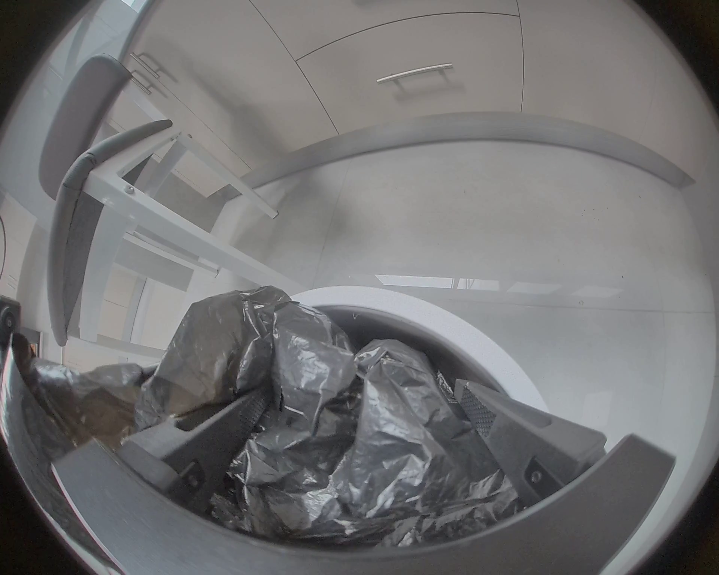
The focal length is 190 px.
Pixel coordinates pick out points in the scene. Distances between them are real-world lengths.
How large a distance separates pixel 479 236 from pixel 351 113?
414mm

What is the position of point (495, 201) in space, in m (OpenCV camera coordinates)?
(0.290, -0.184, 0.335)

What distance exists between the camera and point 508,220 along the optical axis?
0.313 meters

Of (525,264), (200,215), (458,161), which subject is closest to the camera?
(525,264)

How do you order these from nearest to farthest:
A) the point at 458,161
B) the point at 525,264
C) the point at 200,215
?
the point at 525,264 → the point at 458,161 → the point at 200,215

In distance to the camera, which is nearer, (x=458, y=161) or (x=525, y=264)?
(x=525, y=264)

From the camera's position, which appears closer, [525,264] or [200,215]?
[525,264]

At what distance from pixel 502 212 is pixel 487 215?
3.4 centimetres

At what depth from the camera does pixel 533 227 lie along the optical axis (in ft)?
0.947

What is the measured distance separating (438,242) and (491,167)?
0.859ft

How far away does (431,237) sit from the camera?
0.365 metres

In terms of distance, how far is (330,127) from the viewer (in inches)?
16.54

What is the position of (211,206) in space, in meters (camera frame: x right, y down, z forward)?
(-0.759, -0.423, 0.804)

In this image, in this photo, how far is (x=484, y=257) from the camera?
1.023 feet

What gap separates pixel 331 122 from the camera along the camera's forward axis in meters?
0.407

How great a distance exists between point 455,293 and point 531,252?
170 mm

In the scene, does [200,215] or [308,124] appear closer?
[308,124]

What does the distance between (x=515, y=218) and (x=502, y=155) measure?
21.2cm

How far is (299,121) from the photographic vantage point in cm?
40.9

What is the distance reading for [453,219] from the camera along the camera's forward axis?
14.18 inches

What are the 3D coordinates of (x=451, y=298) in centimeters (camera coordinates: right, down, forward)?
(15.9, 1.6, 31.3)

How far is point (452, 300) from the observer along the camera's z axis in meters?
0.311

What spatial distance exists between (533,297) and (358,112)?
542 mm
